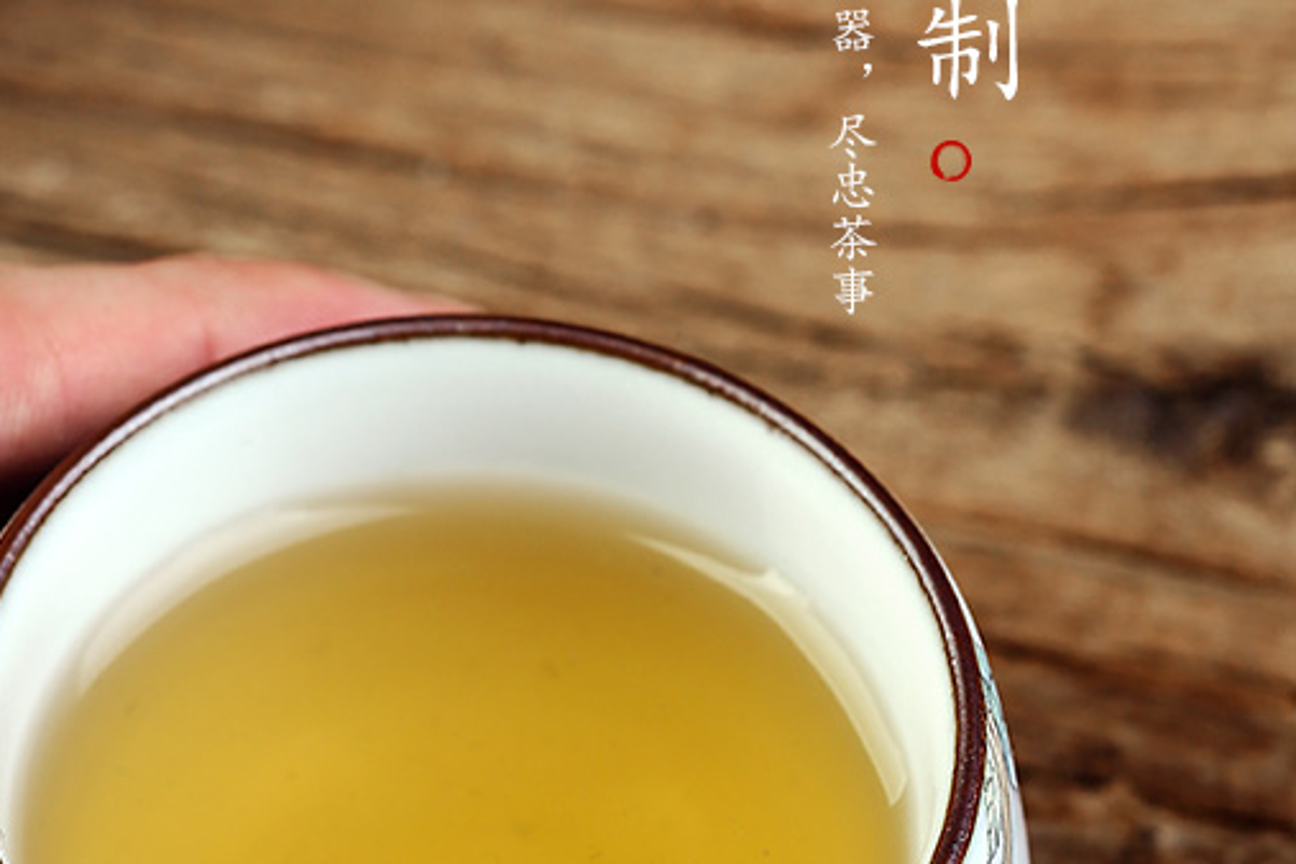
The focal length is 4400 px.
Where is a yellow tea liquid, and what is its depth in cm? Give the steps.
Pixel: (463, 814)
Endpoints: (19, 829), (893, 814)
Apparent size = sqrt((893 - 19)**2 + (829 - 814)**2) = 874 px
True size ~ 6.0 cm
Distance = focal length * true size / apparent size = 4400 * 6.0 / 874 = 30.2 cm
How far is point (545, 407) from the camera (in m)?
0.31
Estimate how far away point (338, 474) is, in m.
0.32
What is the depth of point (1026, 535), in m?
0.36
